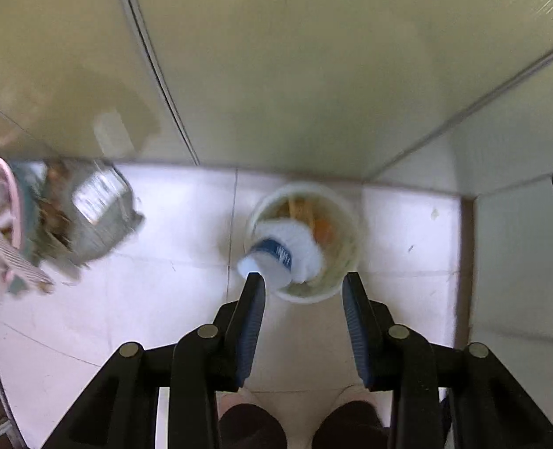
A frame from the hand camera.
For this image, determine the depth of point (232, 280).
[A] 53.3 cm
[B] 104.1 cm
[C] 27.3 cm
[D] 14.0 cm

A

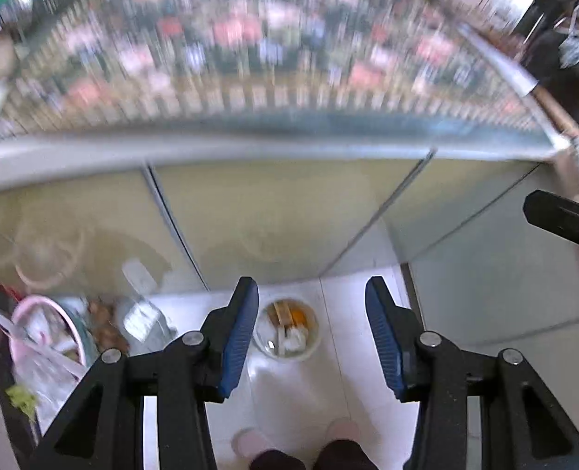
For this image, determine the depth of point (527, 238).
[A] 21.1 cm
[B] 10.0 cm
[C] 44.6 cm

C

